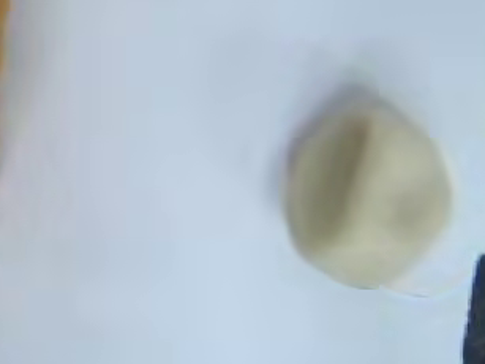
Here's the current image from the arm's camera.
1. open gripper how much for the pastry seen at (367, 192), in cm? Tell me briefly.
Maybe 6.3 centimeters.
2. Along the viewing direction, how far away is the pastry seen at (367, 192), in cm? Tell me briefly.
28.2 centimeters, roughly.
